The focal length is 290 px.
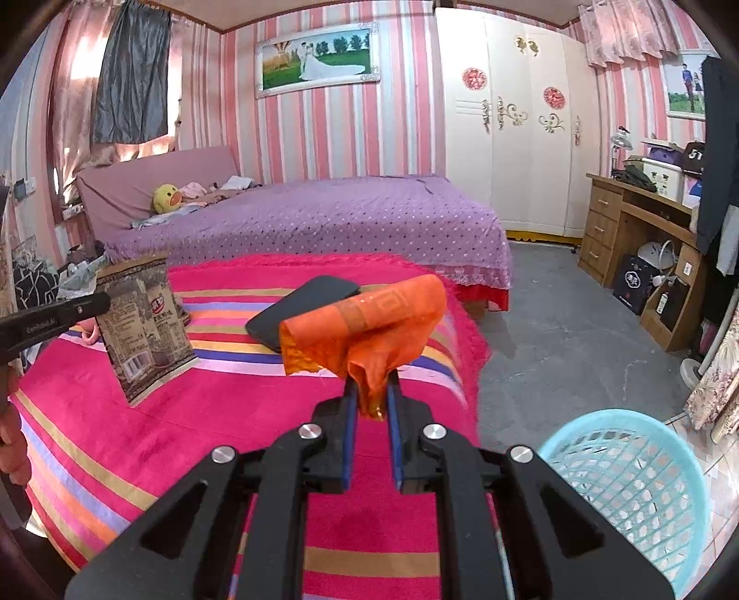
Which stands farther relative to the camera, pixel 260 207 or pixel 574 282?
pixel 574 282

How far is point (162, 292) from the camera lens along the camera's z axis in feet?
0.746

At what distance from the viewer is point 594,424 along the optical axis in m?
0.197

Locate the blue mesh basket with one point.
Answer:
(646, 485)

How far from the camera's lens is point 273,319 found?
1.114ft

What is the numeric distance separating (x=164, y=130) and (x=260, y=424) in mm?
2482

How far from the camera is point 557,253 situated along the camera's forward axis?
2.004 meters

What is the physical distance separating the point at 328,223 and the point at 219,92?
288.3 centimetres

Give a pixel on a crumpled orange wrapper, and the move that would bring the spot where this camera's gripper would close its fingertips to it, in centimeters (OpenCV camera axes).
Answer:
(369, 324), offset (-0.1, -2.9, -2.6)

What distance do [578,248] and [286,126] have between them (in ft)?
10.300

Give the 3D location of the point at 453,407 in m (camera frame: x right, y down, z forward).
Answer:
(0.079, 0.098, 0.249)

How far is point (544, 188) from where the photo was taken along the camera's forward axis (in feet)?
6.577

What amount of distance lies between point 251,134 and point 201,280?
292.7 centimetres

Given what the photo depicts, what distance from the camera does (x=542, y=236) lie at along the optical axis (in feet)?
7.276

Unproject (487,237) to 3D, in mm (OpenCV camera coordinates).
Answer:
(422, -239, 946)

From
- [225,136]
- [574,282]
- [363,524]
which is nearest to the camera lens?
[363,524]

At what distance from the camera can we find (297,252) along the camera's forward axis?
1057 mm

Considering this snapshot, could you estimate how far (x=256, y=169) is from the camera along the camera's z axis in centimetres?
273.8
